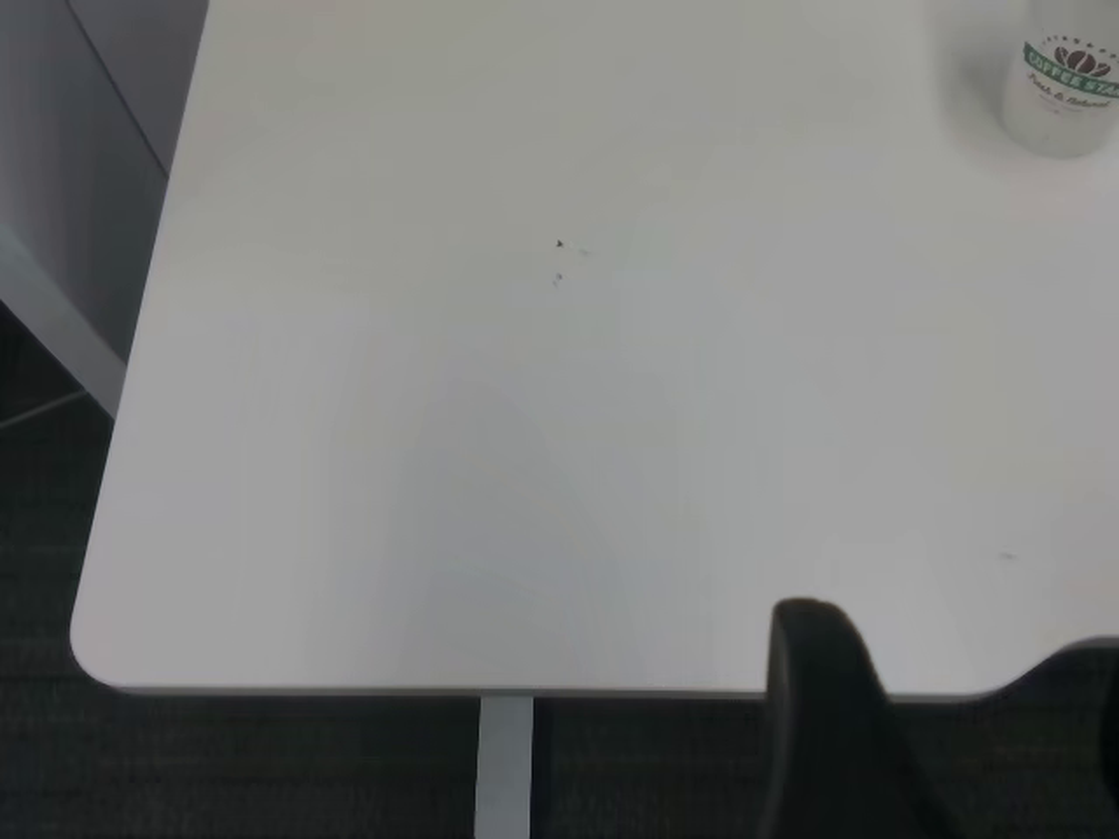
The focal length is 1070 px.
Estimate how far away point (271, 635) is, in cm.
47.8
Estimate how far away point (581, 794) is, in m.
1.208
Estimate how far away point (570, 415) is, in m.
0.521
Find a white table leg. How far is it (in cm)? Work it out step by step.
Location: (502, 796)
Edge pixels: (478, 767), (531, 769)
Apparent size = √((531 − 478)² + (769 − 767)²) = 53 px
Physical size ≈ 5.9 cm
Distance from the camera = focal length × physical size / apparent size = 1070 × 5.9 / 53 = 119.1 cm
